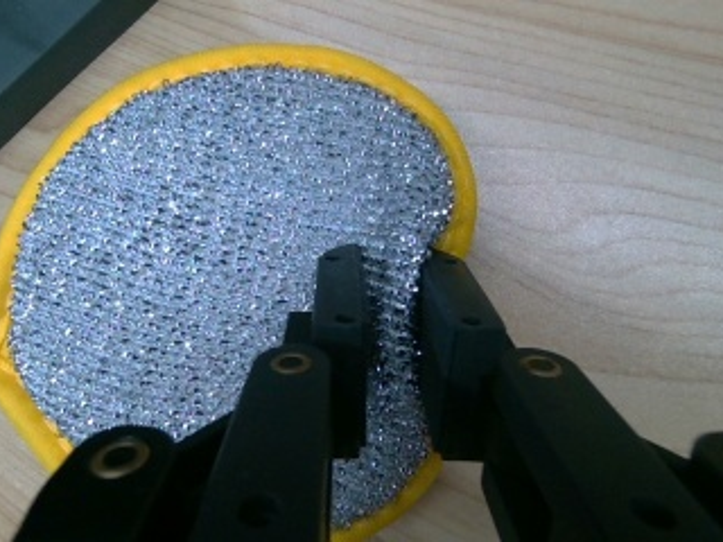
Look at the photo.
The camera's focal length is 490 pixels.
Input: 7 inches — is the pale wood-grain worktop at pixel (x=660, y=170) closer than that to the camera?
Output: Yes.
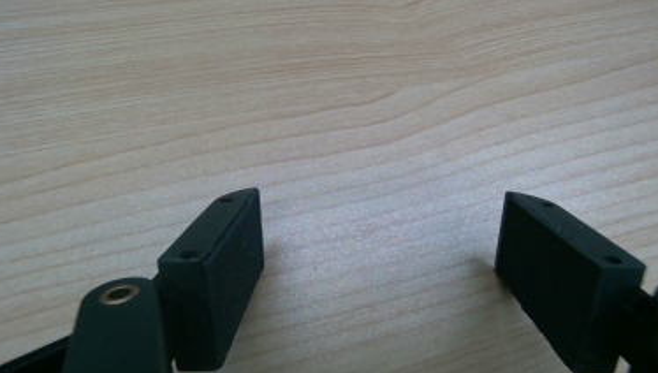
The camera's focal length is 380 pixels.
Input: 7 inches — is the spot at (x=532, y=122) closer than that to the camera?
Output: Yes.
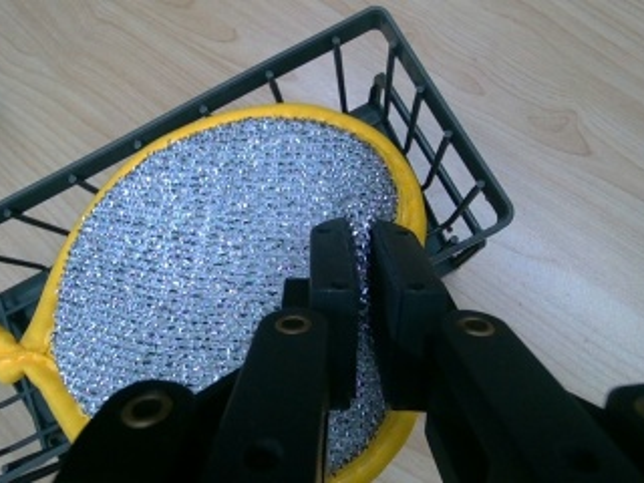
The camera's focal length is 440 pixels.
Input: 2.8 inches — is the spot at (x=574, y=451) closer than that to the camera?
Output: Yes.
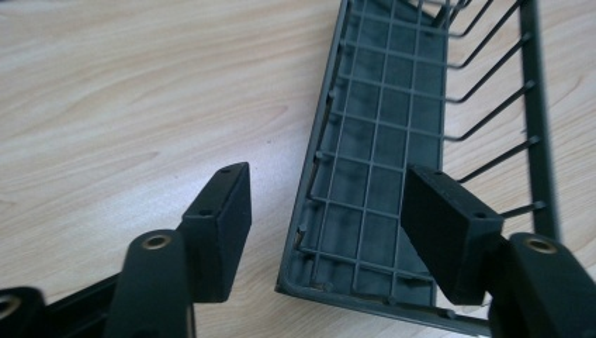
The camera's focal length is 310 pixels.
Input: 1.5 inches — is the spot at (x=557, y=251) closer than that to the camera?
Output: No.
